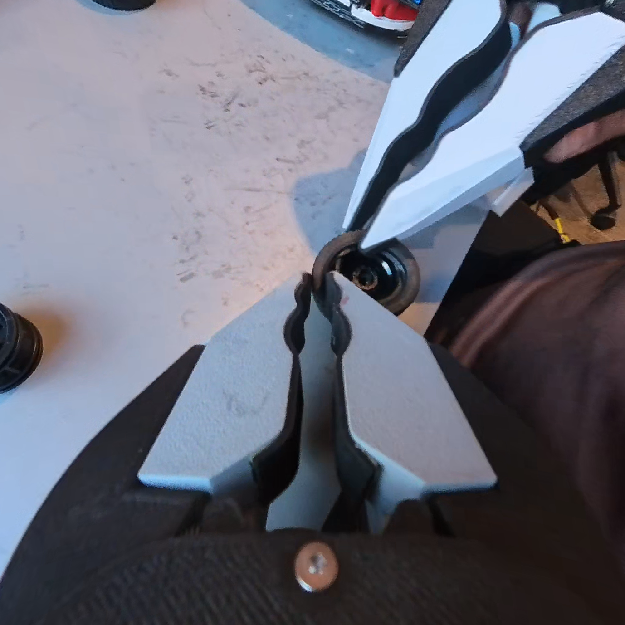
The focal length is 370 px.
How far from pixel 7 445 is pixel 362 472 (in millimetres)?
126

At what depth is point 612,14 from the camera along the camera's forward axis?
10.5 centimetres

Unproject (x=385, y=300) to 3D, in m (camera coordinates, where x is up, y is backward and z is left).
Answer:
(0.005, -0.155, -0.032)

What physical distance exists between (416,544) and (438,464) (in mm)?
18

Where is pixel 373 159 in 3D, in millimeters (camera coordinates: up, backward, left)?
(62, -146, -25)

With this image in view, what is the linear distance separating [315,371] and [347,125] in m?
0.144

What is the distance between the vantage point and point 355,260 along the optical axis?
15.7 cm

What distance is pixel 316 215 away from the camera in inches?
7.23

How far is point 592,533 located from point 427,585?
0.030 metres

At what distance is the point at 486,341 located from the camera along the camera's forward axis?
0.178 m

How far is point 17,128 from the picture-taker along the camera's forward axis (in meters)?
0.167

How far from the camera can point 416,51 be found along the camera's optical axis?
14.2 cm

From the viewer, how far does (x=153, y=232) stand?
16.3 centimetres

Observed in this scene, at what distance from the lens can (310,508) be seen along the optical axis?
0.138 metres
